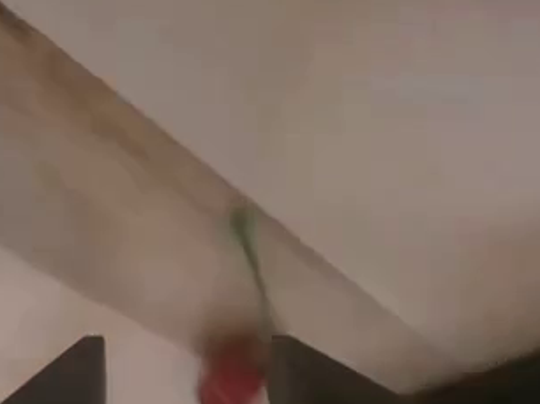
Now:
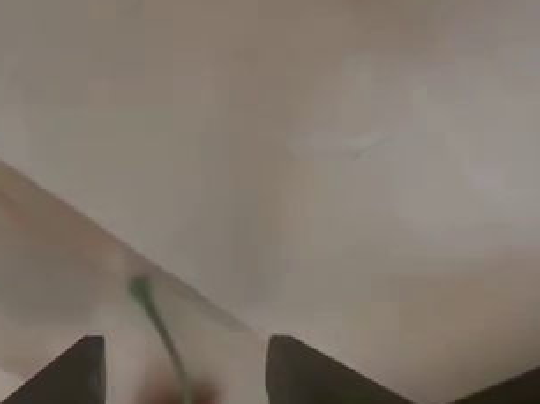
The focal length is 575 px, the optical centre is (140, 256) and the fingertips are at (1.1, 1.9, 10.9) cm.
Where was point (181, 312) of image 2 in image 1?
[273, 248]
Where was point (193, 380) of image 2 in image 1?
[271, 316]
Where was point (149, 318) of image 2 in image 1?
[239, 253]
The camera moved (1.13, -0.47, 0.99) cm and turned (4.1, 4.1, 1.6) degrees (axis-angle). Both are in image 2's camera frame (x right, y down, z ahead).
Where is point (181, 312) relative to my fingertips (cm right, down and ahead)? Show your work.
In image 1: (273, 248)
Lens distortion: small
Without the rotation = (273, 248) rotated by (-4.1, -4.1, -1.6) degrees = (231, 286)
Shift in x = 231 - 181 = 50 px
Pixels from centre = 231 - 140 = 91 px
Depth = (focal length * move right - pixels from centre * move ahead) / shift = (575 * 1.13 - 91 * 0.99) / 50 = (649.75 - 90.09) / 50 = 559.66 / 50 = 11.2 cm
Right of the camera = (x - centre x) * depth / focal length = (181 - 140) * 11.2 / 575 = 0.8 cm
Down from the camera = (y - centre y) * depth / focal length = (312 - 256) * 11.2 / 575 = 1.1 cm
Offset = (right, down, depth) - fingertips = (0.8, 1.1, 11.2) - (1.1, 1.9, 10.9) = (-0.3, -0.8, 0.3) cm
If I closed now, would that point be between the fingertips? maybe
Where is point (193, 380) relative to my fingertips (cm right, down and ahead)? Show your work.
In image 1: (271, 316)
Lens distortion: small
Without the rotation = (271, 316) rotated by (-4.1, -4.1, -1.6) degrees = (232, 354)
Shift in x = 232 - 193 = 39 px
Pixels from centre = 232 - 140 = 92 px
Depth = (focal length * move right - pixels from centre * move ahead) / shift = (575 * 1.13 - 92 * 0.99) / 39 = (649.75 - 91.08) / 39 = 558.67 / 39 = 14.3 cm
Right of the camera = (x - centre x) * depth / focal length = (193 - 140) * 14.3 / 575 = 1.3 cm
Down from the camera = (y - centre y) * depth / focal length = (380 - 256) * 14.3 / 575 = 3.1 cm
Offset = (right, down, depth) - fingertips = (1.3, 3.1, 14.3) - (1.1, 1.9, 10.9) = (0.2, 1.2, 3.4) cm
If I closed now, would that point be between the fingertips? no
